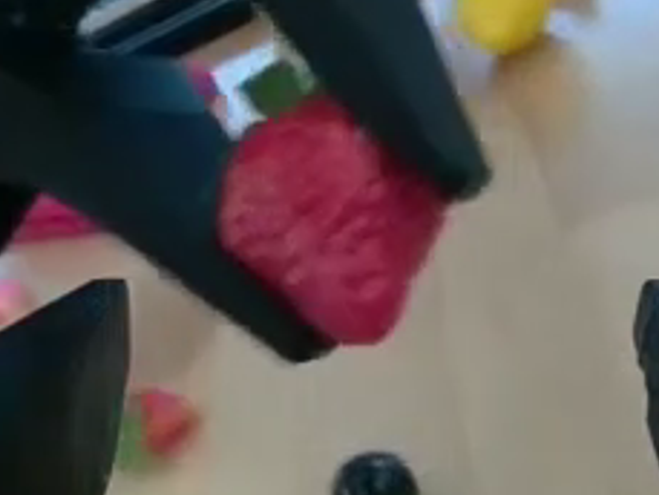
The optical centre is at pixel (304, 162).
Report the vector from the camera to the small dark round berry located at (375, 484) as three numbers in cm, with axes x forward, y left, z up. [25.7, -2.0, -8.9]
